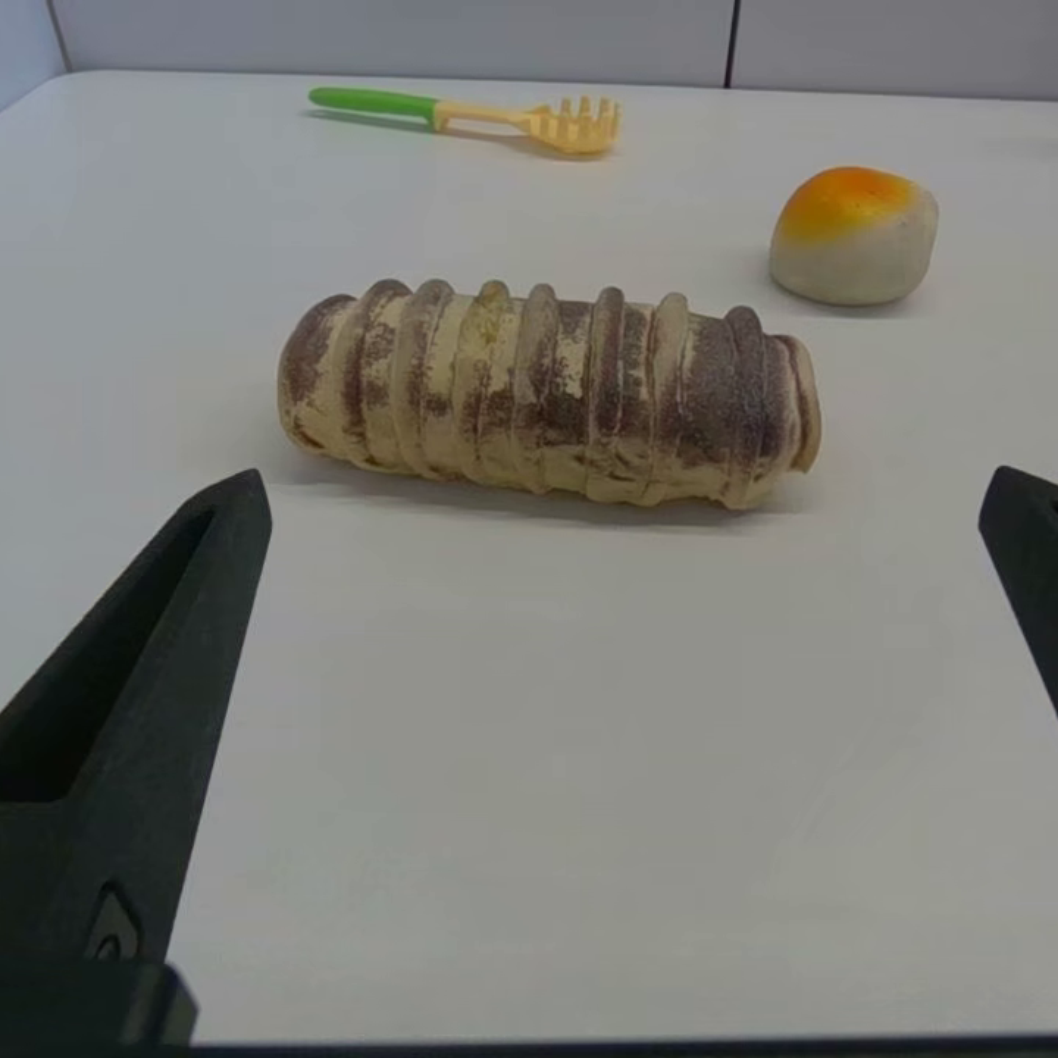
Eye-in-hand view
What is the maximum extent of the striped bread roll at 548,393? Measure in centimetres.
It's 16.0 cm long.

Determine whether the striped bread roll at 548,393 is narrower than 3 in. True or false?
True.

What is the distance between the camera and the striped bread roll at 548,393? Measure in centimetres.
Estimated at 26.7 cm.

